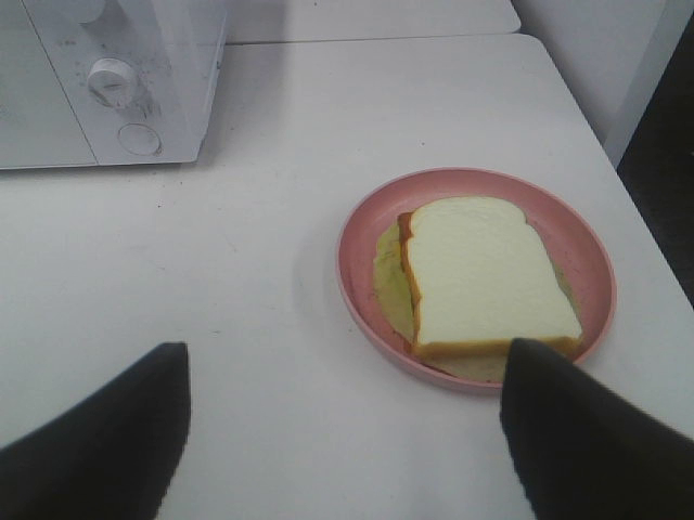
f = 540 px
> Which lies at the greater depth: the surface at (593, 446) or the surface at (467, 36)?
the surface at (467, 36)
> Let me check the distance from the surface at (640, 288) to the surface at (593, 446).
0.393m
> How far off is the surface at (375, 347) from whoever took this picture?
0.383m
> what depth is the surface at (119, 31) at
0.416m
> When you look at this photo, can you tell me which of the two, the surface at (640, 288) or the surface at (639, 35), is positioned farther away from the camera that took it?
the surface at (639, 35)
